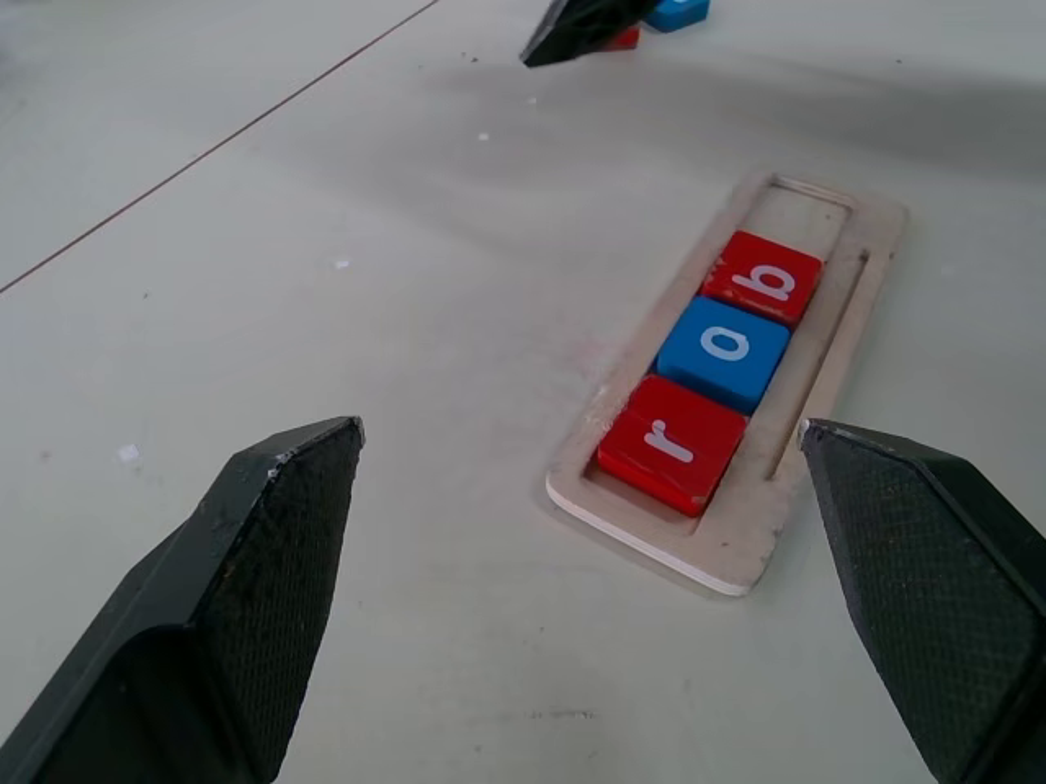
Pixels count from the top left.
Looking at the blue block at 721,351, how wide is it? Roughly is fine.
3 centimeters.

